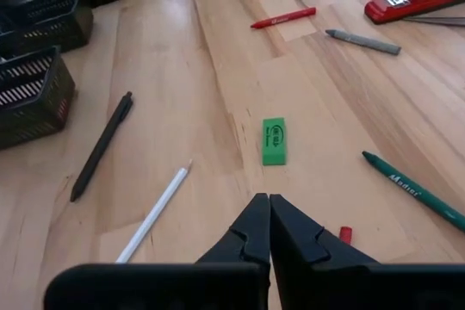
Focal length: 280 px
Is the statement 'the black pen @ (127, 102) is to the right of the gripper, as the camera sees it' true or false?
false
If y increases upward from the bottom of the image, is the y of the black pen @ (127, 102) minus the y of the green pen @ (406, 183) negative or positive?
positive
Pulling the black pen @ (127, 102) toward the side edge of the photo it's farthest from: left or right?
right
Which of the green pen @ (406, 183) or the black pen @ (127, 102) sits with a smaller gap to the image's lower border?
the green pen
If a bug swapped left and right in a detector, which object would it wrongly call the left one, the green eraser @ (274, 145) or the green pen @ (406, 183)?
the green pen
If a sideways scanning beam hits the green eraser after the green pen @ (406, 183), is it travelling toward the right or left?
left
